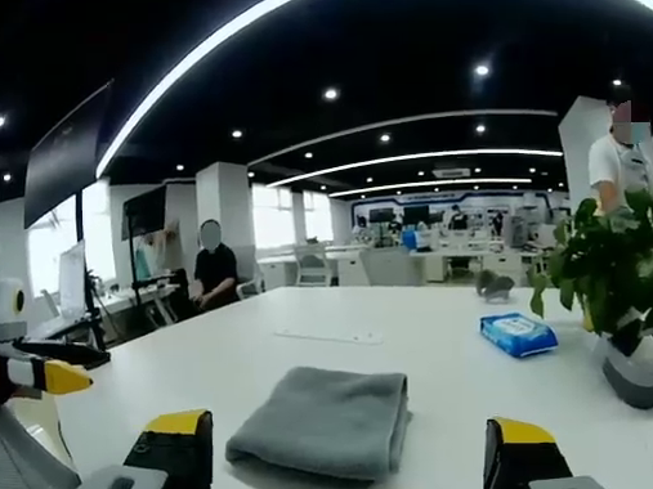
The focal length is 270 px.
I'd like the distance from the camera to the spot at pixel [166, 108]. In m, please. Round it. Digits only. 2.6
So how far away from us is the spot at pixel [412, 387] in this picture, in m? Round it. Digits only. 0.3
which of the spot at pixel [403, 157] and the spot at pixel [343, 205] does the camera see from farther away spot at pixel [343, 205]
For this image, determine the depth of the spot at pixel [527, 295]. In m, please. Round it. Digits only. 0.8
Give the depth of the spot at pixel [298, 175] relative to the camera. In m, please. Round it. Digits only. 5.7
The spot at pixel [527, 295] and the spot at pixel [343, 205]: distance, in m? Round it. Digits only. 5.5
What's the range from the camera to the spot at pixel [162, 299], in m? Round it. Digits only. 2.1
